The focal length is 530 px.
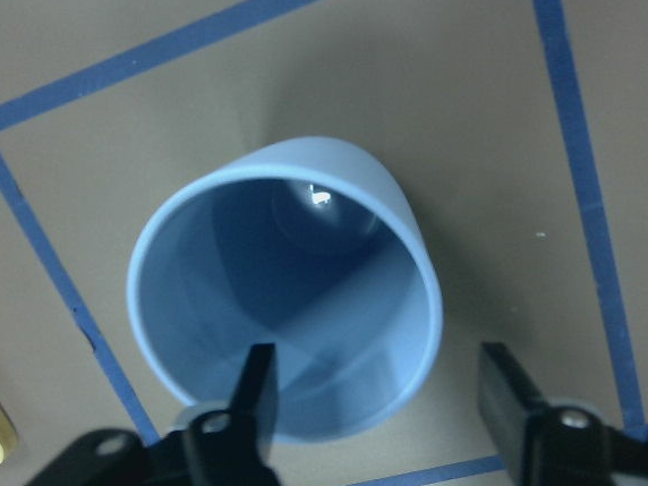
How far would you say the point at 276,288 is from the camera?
20.8 cm

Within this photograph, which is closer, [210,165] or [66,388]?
[210,165]

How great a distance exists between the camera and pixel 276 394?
0.474 ft

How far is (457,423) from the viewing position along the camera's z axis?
0.856ft

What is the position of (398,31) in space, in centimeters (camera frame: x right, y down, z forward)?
(2.8, -8.1, 20.0)

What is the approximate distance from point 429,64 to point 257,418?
14.8 centimetres

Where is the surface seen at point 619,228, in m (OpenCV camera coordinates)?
(0.123, -0.006, 0.217)

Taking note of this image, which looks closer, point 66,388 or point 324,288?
point 324,288

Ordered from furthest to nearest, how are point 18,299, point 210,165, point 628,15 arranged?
point 18,299, point 210,165, point 628,15

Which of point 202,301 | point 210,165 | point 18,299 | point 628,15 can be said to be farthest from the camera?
point 18,299

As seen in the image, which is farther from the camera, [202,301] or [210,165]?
[210,165]

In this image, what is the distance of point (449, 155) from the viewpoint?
0.21m

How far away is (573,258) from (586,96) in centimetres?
6.8

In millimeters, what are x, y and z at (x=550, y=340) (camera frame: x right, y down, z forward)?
(103, 44, 239)

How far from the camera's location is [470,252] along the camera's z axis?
22.8 centimetres

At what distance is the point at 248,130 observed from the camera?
0.22 meters

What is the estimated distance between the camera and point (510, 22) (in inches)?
7.64

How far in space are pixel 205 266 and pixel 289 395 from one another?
0.163 feet

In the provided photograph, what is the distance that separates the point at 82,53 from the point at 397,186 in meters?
0.14

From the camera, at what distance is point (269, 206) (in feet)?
0.75

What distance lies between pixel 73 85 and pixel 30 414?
0.592ft

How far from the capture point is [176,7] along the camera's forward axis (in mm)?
207

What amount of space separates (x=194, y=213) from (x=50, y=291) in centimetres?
14.3
